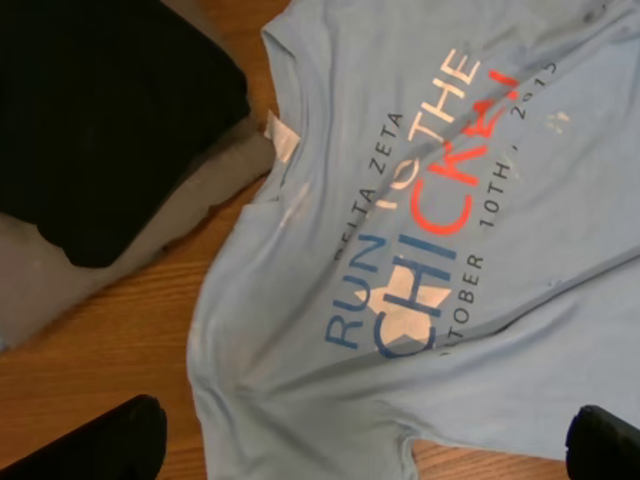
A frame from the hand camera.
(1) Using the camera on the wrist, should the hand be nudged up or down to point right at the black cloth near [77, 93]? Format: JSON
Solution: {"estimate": "up"}
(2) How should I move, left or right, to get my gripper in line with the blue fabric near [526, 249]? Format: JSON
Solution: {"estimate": "right"}
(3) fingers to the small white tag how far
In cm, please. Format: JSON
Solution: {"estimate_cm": 36.5}
